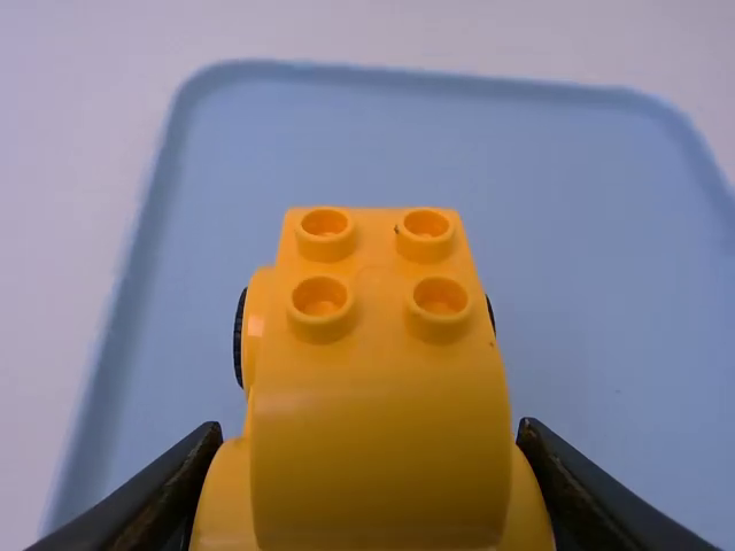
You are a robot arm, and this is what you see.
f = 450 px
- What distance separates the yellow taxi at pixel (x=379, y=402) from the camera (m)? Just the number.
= 0.057
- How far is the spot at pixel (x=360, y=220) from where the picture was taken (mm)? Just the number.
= 81
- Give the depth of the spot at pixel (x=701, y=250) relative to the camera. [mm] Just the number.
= 213
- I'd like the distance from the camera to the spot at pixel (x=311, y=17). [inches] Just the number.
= 10.9
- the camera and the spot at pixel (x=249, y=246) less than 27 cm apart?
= yes
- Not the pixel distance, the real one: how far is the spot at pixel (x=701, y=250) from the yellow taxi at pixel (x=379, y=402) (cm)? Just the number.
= 22.3
